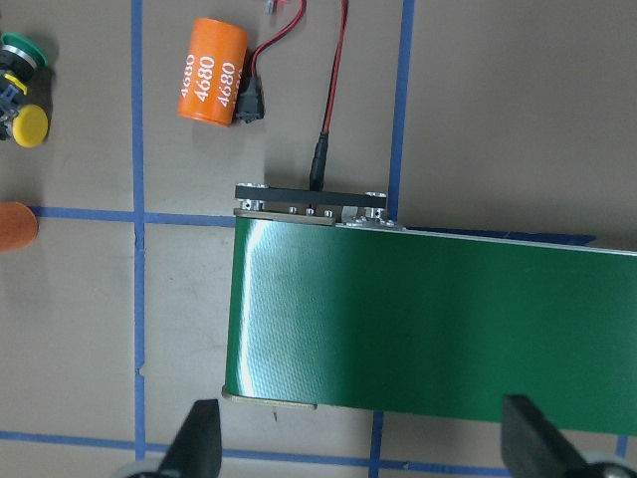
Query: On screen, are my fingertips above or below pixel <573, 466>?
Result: The fingertips appear above pixel <573, 466> in the image.
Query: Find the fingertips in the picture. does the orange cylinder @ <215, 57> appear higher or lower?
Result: The orange cylinder @ <215, 57> is higher in the picture.
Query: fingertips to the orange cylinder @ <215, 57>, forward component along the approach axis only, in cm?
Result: About 23.6 centimetres, forward only.
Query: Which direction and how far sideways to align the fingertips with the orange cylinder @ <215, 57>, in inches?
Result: 3.9 inches left.
